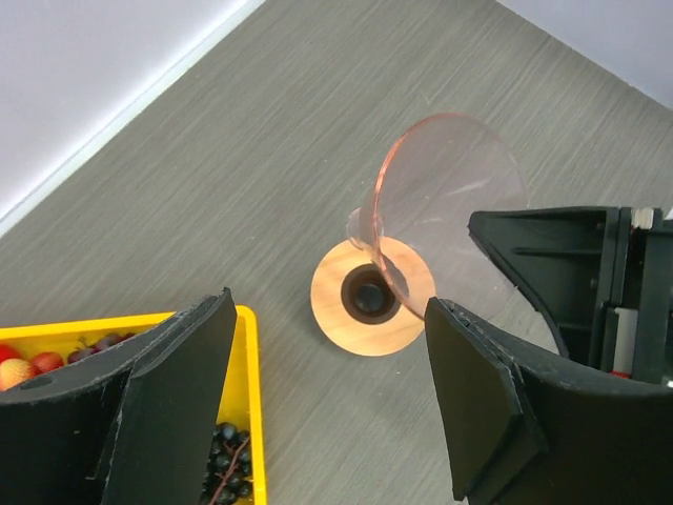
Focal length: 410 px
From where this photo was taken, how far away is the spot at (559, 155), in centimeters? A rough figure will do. ~62 cm
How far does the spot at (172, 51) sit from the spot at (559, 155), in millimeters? ~614 mm
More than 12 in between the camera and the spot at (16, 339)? yes
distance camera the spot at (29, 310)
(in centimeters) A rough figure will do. ~53 cm
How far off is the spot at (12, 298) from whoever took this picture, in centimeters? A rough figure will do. ~54 cm
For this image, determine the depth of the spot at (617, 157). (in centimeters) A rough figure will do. ~62 cm
